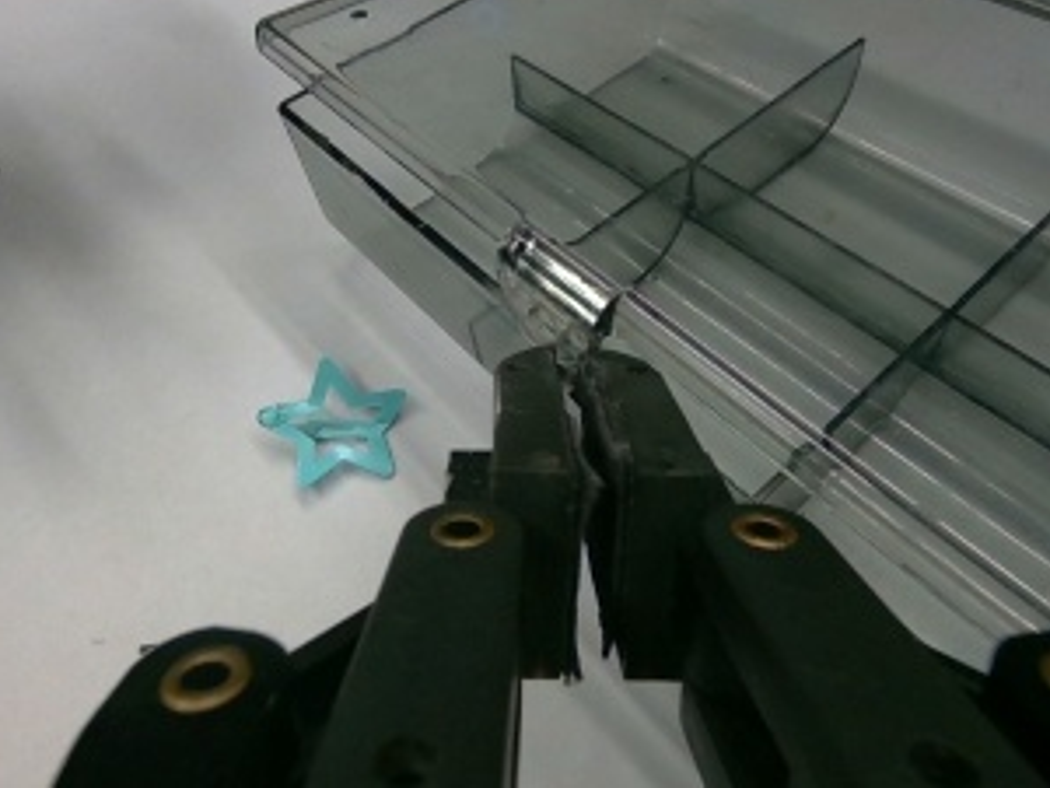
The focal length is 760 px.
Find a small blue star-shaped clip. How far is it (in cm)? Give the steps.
Location: (341, 439)
Endpoints: (260, 414), (381, 431)
Apparent span = √((381 - 260)² + (431 - 414)²) = 122 px
True span ≈ 2.5 cm
Distance from the camera = focal length · true span / apparent span = 760 · 2.5 / 122 = 15.6 cm
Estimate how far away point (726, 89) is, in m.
0.21
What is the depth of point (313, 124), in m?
0.16
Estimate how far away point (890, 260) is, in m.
0.17
